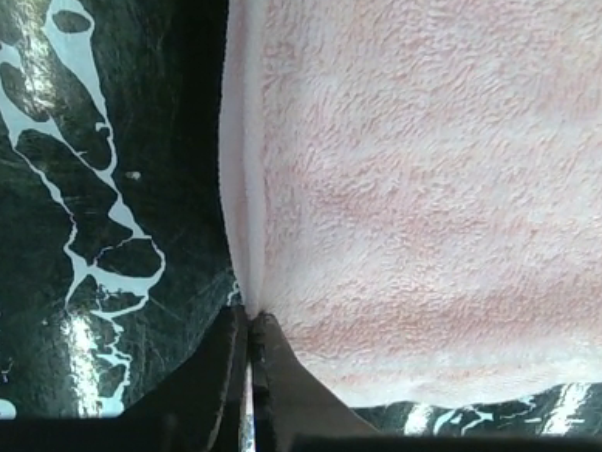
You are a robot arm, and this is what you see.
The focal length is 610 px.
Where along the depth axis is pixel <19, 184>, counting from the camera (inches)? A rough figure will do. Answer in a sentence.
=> The z-distance from the camera to pixel <19, 184> is 6 in.
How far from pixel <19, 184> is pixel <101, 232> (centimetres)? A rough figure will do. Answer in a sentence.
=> distance from pixel <101, 232> to pixel <19, 184> is roughly 2 cm
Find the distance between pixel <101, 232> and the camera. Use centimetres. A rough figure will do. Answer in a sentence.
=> Pixel <101, 232> lies at roughly 15 cm from the camera.
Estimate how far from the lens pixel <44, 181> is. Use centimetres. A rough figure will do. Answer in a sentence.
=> The distance from the camera to pixel <44, 181> is 14 cm.
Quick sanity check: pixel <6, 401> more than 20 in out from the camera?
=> no
